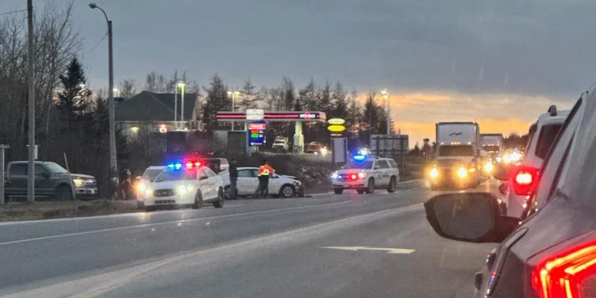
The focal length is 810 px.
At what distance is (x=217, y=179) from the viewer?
95.8 ft

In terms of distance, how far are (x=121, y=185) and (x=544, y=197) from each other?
3207 centimetres

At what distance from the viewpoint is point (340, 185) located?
39.8 m

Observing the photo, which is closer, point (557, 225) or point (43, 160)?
point (557, 225)

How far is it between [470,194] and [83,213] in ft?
74.8

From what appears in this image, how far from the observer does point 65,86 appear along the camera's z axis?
60000mm

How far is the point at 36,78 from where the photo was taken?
1758 inches

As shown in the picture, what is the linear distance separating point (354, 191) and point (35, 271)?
31.4m

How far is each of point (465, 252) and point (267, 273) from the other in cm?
391

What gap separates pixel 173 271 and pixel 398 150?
49.7 meters

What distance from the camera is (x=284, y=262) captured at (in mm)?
12102

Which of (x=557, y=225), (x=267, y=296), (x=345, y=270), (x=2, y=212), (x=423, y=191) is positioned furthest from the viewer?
(x=423, y=191)

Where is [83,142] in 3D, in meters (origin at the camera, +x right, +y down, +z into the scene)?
(-11.93, -0.35, 45.09)

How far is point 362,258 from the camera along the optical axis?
12.6 meters

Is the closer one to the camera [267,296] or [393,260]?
[267,296]

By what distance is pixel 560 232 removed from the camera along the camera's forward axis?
210 centimetres

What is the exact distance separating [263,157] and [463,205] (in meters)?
51.2

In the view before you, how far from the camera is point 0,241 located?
15.5m

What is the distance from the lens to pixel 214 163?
38188 mm

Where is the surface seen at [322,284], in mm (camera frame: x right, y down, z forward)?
(297, 1661, 9977)

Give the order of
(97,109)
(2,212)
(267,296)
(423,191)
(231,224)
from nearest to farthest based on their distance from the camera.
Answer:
(267,296) < (231,224) < (2,212) < (423,191) < (97,109)

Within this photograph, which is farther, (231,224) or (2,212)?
(2,212)

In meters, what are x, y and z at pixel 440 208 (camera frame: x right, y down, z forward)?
(0.67, 0.28, 3.80)
